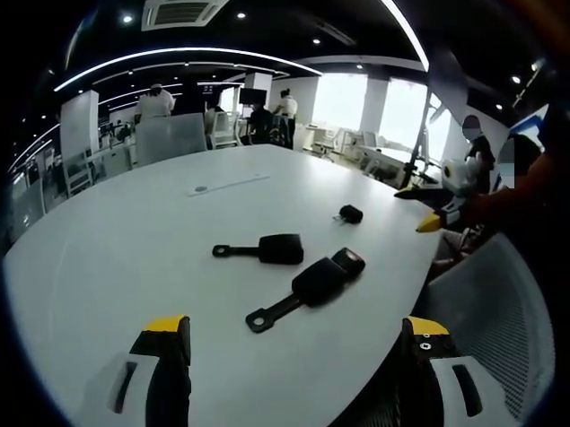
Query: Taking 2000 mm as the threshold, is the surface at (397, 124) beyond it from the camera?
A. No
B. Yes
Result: B.
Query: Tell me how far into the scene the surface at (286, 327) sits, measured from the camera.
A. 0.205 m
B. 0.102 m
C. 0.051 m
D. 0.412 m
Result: A.
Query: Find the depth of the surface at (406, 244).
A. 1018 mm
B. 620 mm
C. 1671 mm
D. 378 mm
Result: D.
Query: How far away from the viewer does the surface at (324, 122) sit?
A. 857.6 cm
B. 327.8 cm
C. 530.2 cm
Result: C.
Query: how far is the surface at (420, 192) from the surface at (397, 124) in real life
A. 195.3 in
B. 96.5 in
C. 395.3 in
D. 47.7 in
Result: A.
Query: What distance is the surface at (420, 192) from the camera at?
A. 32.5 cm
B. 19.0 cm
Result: A.
